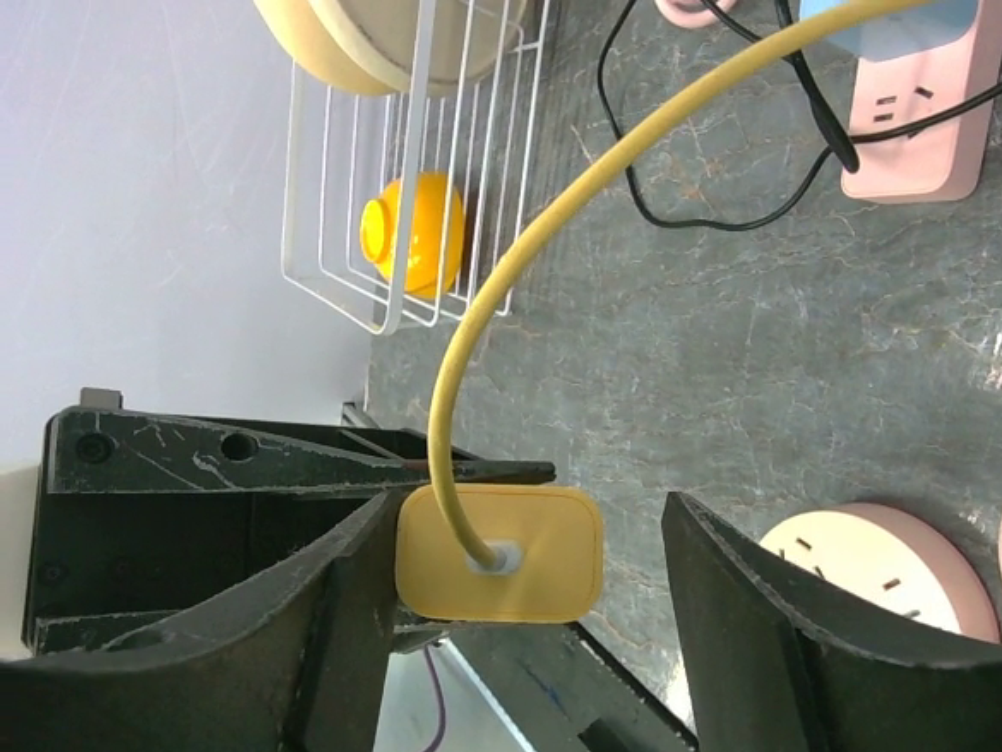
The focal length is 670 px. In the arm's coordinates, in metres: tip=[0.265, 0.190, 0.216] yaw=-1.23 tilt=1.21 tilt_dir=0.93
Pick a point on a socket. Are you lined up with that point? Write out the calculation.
Socket: pixel (930, 167)
Going straight down, the gripper lands at: (536, 506)
Offset right in the picture ~ 0.005 m
Offset up in the picture ~ 0.114 m
Picture right, in the arm's axes = (cos(yaw), sin(yaw)) = (cos(-1.23), sin(-1.23)) = (0.334, -0.942)
Picture up, in the arm's axes = (-sin(yaw), cos(yaw)) = (0.942, 0.334)
Move = offset right * picture right + offset up * picture up = 0.005 * (0.334, -0.942) + 0.114 * (0.942, 0.334) = (0.109, 0.033) m
Goal = tip + move = (0.265, 0.190) + (0.109, 0.033) = (0.374, 0.223) m
Distance to move = sqrt(0.109**2 + 0.033**2) = 0.114 m
Lined up (within 0.02 m)? 0.114 >= 0.02, so no
